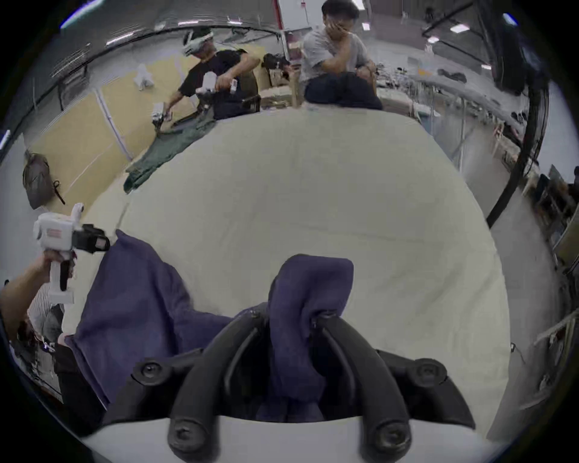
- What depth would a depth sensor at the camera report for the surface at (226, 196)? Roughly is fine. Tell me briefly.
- The surface at (226, 196) is at a depth of 0.31 meters.
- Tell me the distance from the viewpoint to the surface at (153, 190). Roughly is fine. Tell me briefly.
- The distance between the lens and the surface at (153, 190) is 0.41 meters.
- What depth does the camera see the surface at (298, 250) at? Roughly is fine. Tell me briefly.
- The surface at (298, 250) sits 0.22 meters from the camera.
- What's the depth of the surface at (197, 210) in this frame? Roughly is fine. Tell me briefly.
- The distance between the lens and the surface at (197, 210) is 0.30 meters.
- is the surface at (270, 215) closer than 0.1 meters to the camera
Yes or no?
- No.
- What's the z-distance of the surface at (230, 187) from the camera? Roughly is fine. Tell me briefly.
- The camera sees the surface at (230, 187) at a depth of 0.33 meters.
